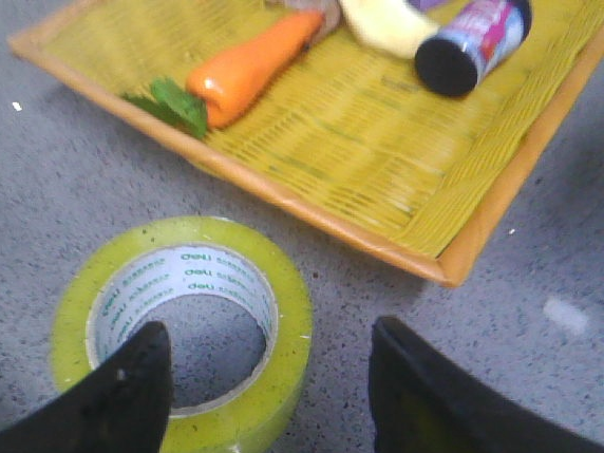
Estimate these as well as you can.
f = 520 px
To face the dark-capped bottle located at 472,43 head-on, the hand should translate 137 mm to the right and 67 mm up.
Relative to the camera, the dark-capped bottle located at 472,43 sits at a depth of 339 mm.
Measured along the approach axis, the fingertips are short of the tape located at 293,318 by 99 mm.
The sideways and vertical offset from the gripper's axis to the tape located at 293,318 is 13 mm to the right and 41 mm down.
